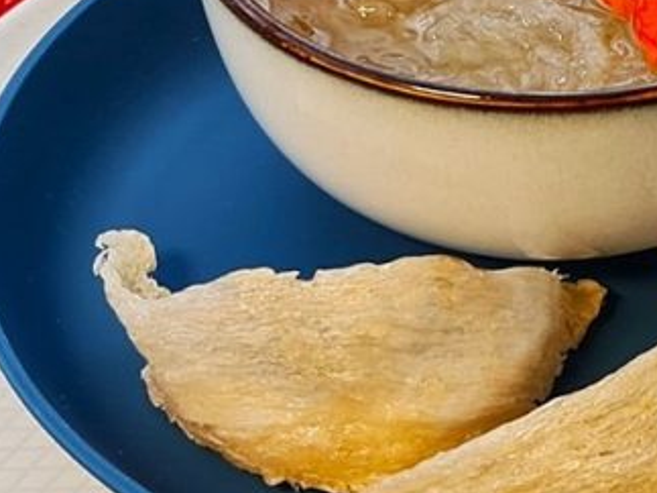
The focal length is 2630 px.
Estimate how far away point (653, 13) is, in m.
0.41
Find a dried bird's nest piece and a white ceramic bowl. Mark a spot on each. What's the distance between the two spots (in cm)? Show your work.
Dried bird's nest piece: pixel (344, 357), depth ≈ 38.5 cm
White ceramic bowl: pixel (578, 133), depth ≈ 38.2 cm
Gap across the image ≈ 4.7 cm
Depth gap = 38.5 - 38.2 = 0.3 cm
Distance = sqrt(gap across the image^2 + depth gap^2) = sqrt(4.7^2 + 0.3^2) = 4.7 cm
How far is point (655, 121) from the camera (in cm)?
38.3
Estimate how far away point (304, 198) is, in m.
0.44
